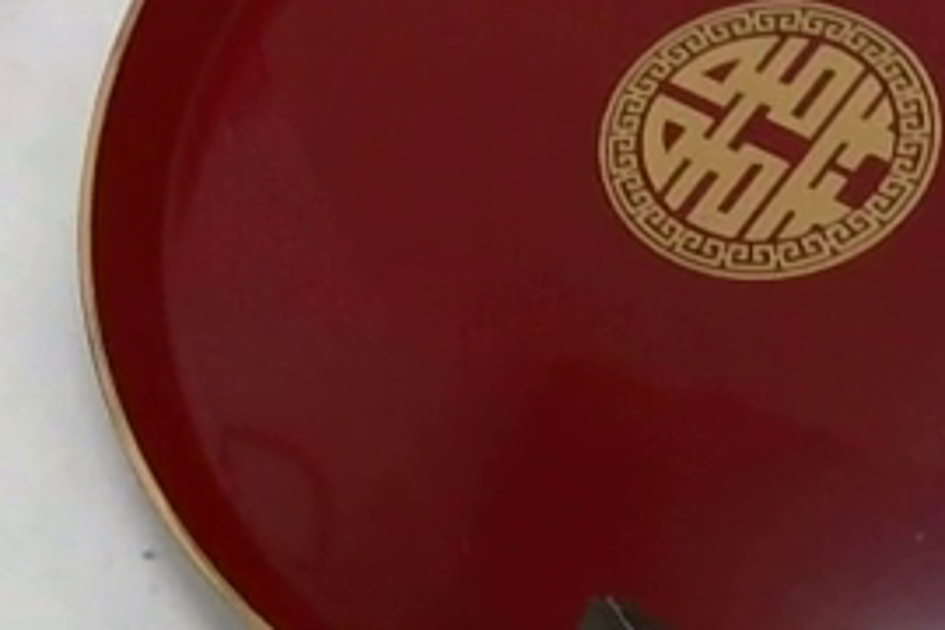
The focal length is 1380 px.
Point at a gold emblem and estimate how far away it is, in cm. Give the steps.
Pixel: (775, 131)
Endpoints: (600, 140), (939, 140)
Size in the image = 939 - 600 = 339 px
True size ≈ 7.0 cm
Depth = focal length × true size / size in the image = 1380 × 7.0 / 339 = 28.5 cm
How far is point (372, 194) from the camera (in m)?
0.321
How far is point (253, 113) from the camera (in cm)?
34.1
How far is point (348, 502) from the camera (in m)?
0.294
